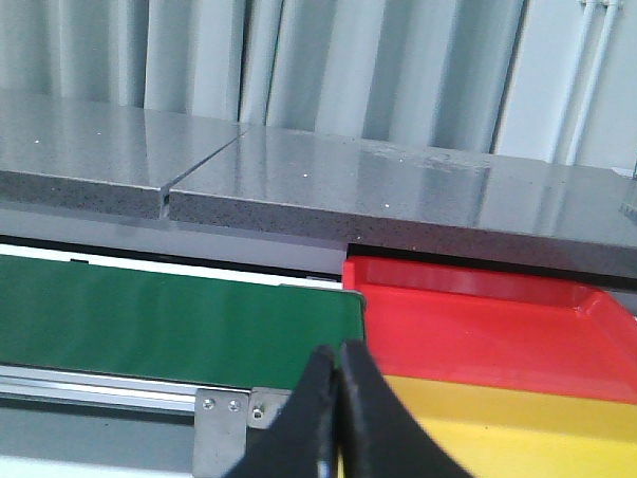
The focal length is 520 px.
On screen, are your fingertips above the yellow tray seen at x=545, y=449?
Yes.

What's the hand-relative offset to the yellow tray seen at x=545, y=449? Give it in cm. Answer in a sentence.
Expressed in the hand's own frame, the displacement to the yellow tray is 16 centimetres to the right, 22 centimetres down and 23 centimetres forward.

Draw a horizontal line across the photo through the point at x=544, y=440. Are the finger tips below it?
No.

